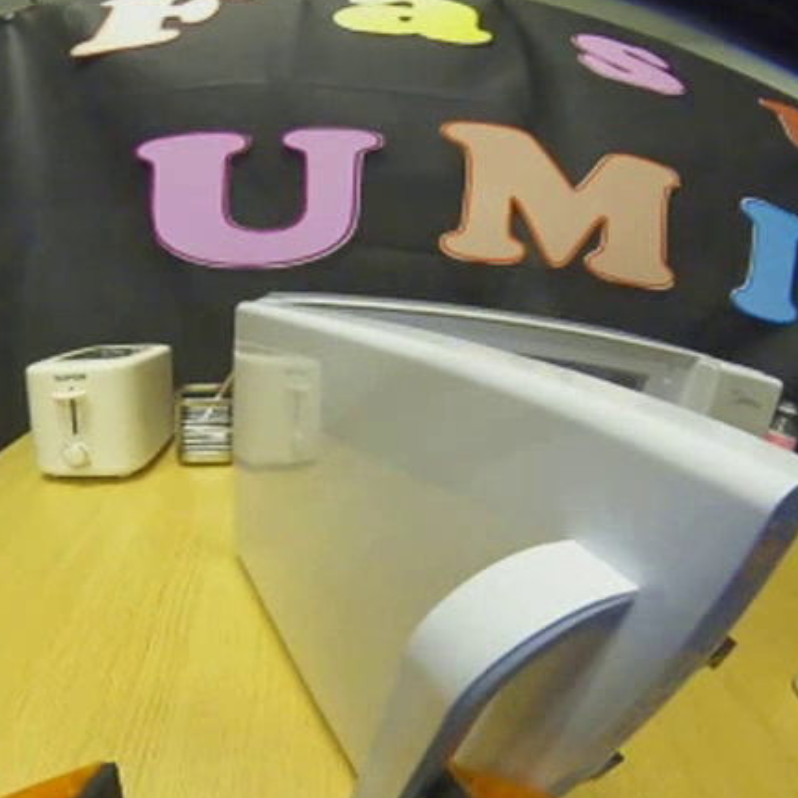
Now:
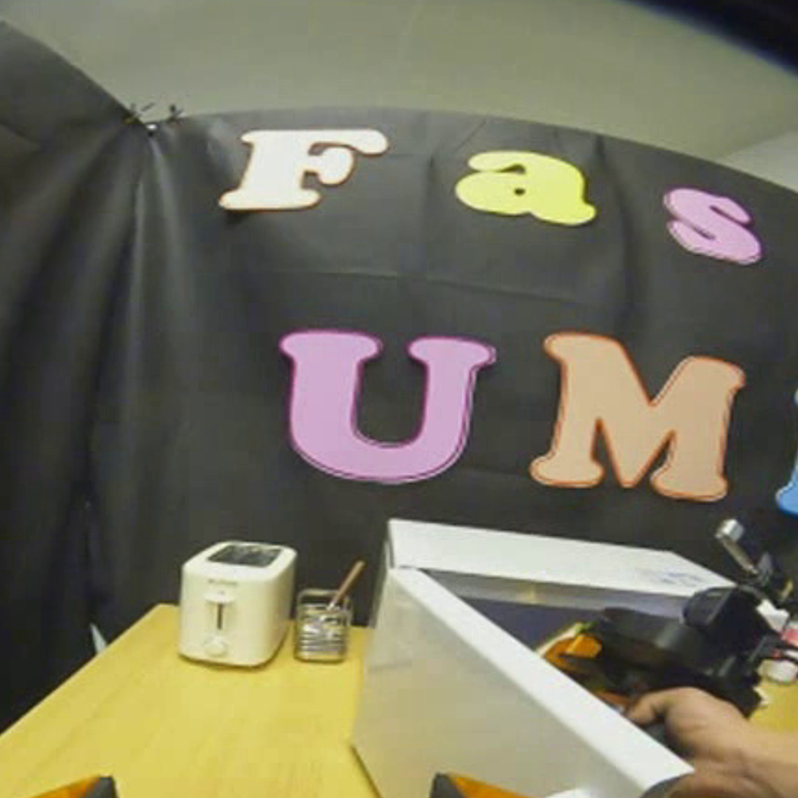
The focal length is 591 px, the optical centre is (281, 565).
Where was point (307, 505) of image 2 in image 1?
[180, 302]
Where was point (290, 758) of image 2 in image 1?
[161, 578]
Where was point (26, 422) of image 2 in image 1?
out of view
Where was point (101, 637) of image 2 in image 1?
out of view
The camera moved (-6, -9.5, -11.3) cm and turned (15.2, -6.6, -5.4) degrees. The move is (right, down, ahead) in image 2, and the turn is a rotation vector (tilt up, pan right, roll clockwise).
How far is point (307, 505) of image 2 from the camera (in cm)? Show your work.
In image 1: (180, 302)
Lens distortion: too large to triangulate
Depth: about 93.3 cm
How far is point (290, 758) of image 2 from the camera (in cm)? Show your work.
In image 1: (161, 578)
Lens distortion: too large to triangulate
Depth: about 58.5 cm
